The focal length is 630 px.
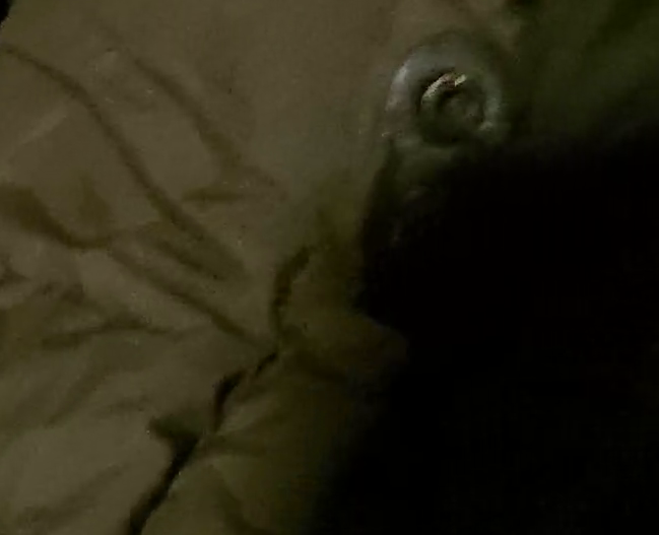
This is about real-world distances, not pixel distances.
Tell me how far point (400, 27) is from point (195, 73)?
0.039 metres

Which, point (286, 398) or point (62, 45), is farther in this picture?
point (62, 45)

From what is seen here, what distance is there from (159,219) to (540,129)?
62mm

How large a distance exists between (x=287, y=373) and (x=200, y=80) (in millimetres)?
54

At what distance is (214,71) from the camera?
0.104m

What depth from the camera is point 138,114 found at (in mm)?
113

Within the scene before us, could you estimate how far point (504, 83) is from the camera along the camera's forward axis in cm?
8.2

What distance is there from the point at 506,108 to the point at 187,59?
6.0 centimetres

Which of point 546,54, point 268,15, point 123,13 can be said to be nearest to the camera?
point 546,54

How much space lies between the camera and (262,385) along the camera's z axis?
8.7 cm

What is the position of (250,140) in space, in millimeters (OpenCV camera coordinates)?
(-12, -20, 98)

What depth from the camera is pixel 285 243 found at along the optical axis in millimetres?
91

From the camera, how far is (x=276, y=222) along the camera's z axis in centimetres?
9.2

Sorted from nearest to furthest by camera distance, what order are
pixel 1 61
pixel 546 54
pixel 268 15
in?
pixel 546 54
pixel 268 15
pixel 1 61

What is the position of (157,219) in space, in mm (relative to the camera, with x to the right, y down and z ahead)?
(-29, -8, 102)

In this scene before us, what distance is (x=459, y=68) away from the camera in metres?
0.085

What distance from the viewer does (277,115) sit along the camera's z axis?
96 millimetres

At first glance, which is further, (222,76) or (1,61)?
(1,61)

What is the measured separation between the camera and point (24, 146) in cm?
13.6

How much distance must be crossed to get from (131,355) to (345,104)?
0.164 ft

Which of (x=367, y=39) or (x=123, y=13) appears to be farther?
(x=123, y=13)

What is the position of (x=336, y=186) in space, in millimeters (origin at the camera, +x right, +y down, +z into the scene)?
(1, -12, 90)
